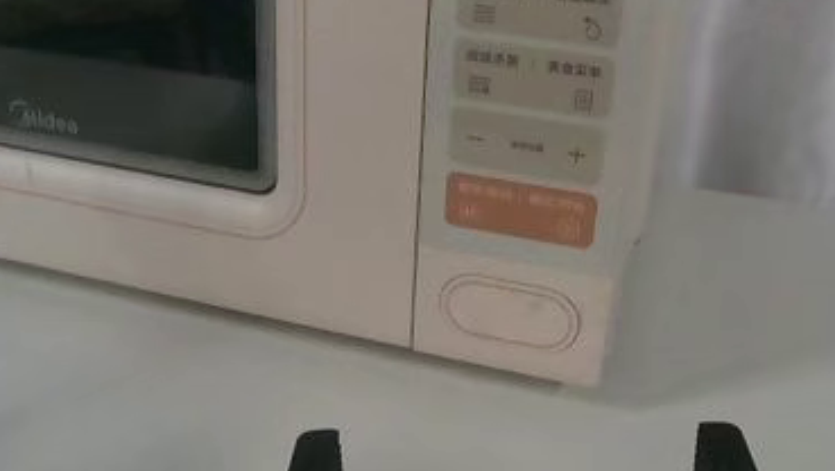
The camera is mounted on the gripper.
real length of the oval button @ [517, 309]	0.058 meters
depth to the oval button @ [517, 309]	0.358 meters
